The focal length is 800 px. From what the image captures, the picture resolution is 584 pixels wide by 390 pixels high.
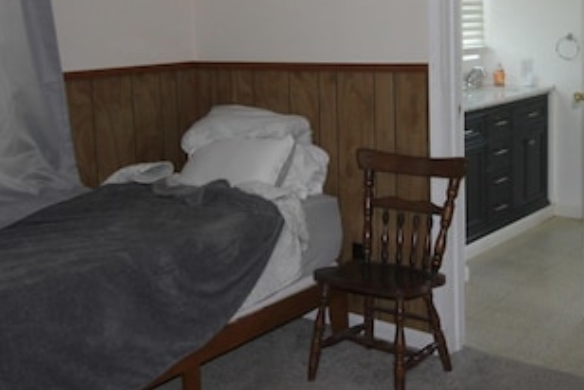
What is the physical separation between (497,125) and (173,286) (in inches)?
106

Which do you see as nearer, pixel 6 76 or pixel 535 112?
pixel 6 76

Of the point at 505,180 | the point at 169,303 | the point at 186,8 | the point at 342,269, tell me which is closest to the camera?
the point at 169,303

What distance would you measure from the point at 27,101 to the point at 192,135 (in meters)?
0.81

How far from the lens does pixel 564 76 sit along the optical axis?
17.8 feet

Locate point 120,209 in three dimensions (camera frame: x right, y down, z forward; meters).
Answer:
(-0.69, 0.05, 3.24)

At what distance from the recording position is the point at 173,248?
2.82m

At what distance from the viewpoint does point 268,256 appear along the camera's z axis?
10.5 feet

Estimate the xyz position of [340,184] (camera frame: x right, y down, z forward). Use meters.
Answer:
(0.23, -0.05, 3.76)

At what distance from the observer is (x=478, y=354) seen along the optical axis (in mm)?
3477

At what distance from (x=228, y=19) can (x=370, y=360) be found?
1.85 metres

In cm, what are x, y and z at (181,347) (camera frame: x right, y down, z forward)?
(-38, 52, 281)

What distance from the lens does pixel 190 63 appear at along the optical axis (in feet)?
13.9

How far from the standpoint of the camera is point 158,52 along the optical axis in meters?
4.09

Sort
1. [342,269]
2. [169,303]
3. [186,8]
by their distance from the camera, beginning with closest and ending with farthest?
[169,303]
[342,269]
[186,8]

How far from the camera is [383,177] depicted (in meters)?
3.59

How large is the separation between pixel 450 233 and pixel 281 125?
0.91 m

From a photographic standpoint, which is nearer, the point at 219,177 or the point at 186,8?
the point at 219,177

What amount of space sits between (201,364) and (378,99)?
4.48 ft

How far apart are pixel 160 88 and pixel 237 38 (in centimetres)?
48

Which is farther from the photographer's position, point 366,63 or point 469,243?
point 469,243

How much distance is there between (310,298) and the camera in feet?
11.4

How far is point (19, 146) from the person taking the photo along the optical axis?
11.0 ft
